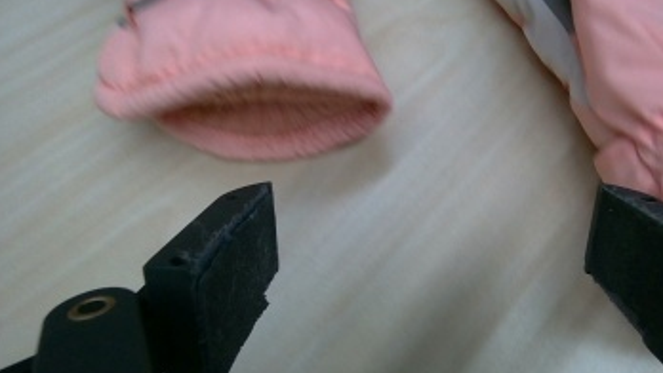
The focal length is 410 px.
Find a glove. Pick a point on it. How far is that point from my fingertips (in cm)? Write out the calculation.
Where the fingertips would meet: at (433, 204), depth ≈ 11.2 cm
Glove: at (235, 61), depth ≈ 11.6 cm
Forward = object depth - fingertip depth = 11.6 - 11.2 = 0.4 cm
Right of the fingertips ≈ -5.6 cm
Down from the fingertips ≈ -4.0 cm
Total distance = √(forward² + right² + down²) = √(0.4² + (-5.6)² + (-4.0)²) = 6.9 cm
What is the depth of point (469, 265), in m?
0.139
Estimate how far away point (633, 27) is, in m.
0.133
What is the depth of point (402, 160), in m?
0.156
